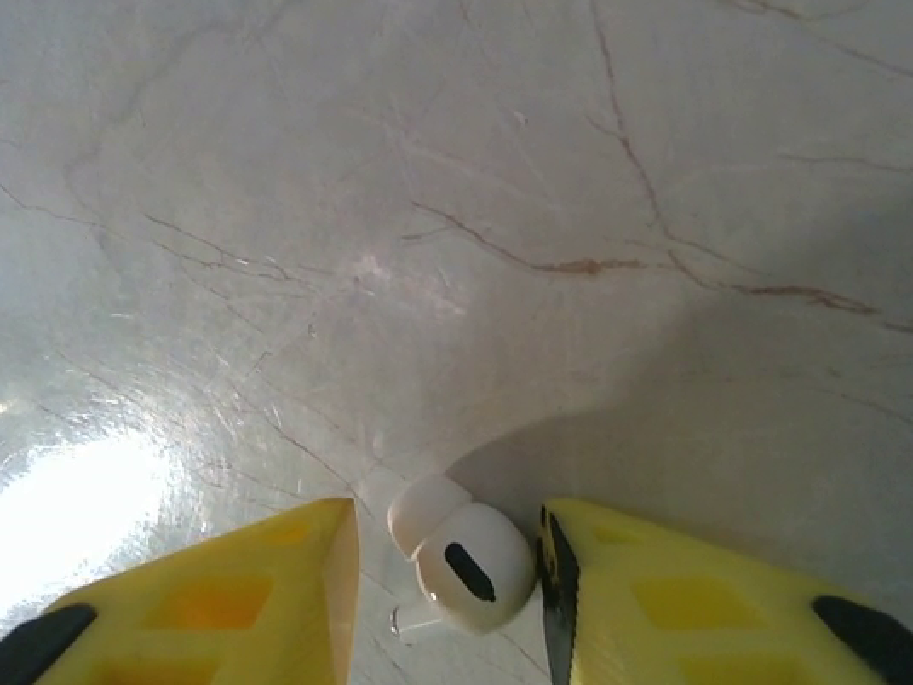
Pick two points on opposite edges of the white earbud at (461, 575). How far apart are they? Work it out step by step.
Actual size ≈ 2.0 cm
Edge pixels: (458, 485), (464, 629)
Apparent size = √((464 - 458)² + (629 - 485)²) = 144 px
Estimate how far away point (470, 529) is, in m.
0.09
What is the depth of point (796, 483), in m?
0.07
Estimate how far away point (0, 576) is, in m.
0.20
